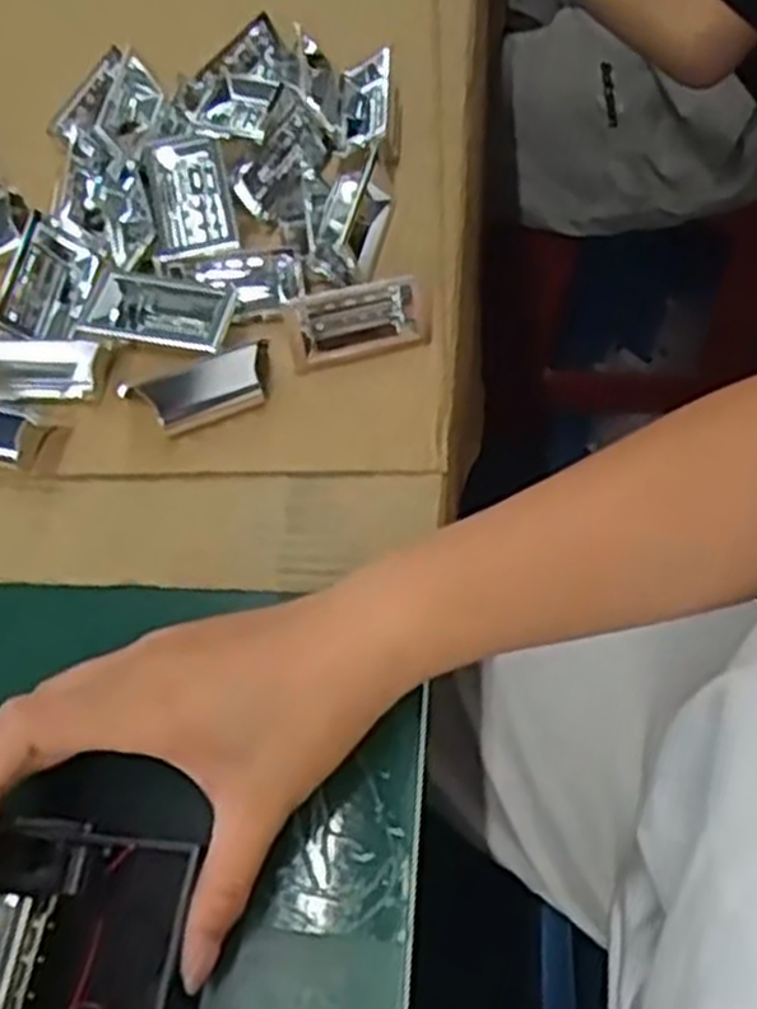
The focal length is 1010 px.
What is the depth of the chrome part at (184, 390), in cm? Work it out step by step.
Opposite edges: (119, 397), (267, 350)
Real size ~ 6.8 cm
Size in pixels = sqrt((267 - 119)**2 + (397 - 350)**2) = 155 px
Depth = focal length * real size / size in pixels = 1010 * 6.8 / 155 = 44.3 cm
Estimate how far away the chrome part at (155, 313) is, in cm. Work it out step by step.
Opposite edges: (87, 302), (230, 322)
Real size ~ 6.6 cm
Size in pixels = sqrt((230 - 87)**2 + (322 - 302)**2) = 144 px
Depth = focal length * real size / size in pixels = 1010 * 6.6 / 144 = 46.3 cm
